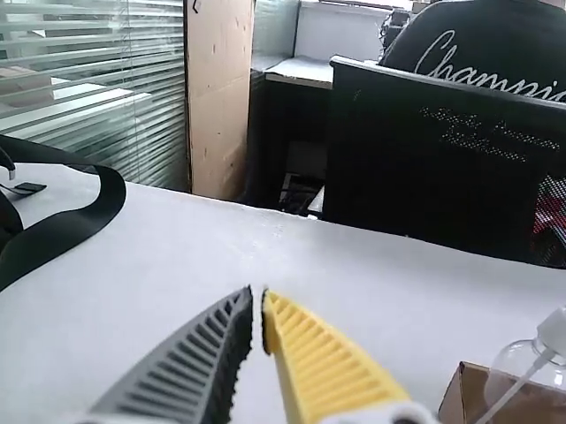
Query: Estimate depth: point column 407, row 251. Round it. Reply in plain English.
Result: The camera is 0.48 meters from point column 407, row 251.
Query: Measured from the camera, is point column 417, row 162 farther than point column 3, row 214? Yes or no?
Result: yes
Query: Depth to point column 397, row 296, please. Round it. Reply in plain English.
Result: 0.40 meters, roughly.
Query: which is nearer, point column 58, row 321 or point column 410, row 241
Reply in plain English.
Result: The closer one is point column 58, row 321.
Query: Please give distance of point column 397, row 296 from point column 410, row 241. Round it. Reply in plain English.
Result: The distance is about 0.12 meters.
